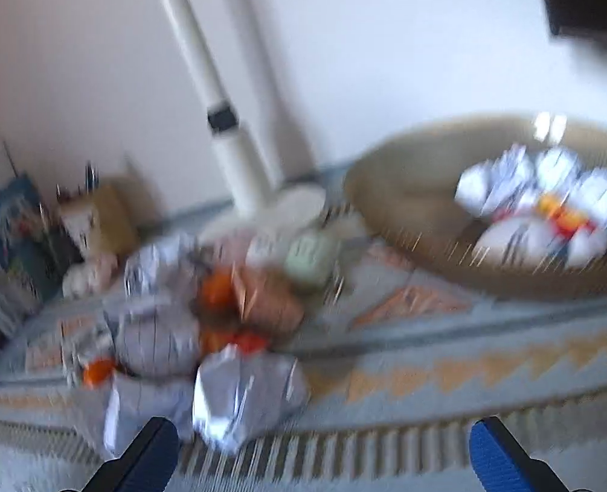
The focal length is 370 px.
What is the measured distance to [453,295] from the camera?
23.7 centimetres

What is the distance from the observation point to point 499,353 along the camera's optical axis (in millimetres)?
183

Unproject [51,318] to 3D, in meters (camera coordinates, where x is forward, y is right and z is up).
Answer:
(0.452, -0.375, -0.087)

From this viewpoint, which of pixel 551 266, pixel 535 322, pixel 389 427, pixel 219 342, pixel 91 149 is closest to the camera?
pixel 551 266

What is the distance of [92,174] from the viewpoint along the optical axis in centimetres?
46.5

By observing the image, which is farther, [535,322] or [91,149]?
[91,149]

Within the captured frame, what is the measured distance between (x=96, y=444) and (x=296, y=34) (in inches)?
17.45

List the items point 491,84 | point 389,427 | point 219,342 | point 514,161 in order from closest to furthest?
point 389,427, point 219,342, point 514,161, point 491,84

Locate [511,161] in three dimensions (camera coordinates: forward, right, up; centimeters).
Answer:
(26.8, 16.8, 7.7)

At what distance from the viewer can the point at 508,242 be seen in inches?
8.52

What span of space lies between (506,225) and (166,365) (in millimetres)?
242

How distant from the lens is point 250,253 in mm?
305

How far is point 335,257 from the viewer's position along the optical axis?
0.291 meters

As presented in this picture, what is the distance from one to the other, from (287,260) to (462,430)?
0.182m

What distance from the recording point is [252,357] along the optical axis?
192 millimetres

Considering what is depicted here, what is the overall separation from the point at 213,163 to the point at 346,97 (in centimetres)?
19.7

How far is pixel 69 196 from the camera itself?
1.556ft

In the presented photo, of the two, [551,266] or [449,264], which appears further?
[449,264]

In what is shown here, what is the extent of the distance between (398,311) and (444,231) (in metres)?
0.091

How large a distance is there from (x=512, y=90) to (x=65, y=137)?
638 millimetres

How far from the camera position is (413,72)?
0.394 metres

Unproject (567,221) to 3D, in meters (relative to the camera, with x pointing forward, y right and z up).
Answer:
(0.207, 0.177, 0.025)

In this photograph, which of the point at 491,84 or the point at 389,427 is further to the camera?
the point at 491,84
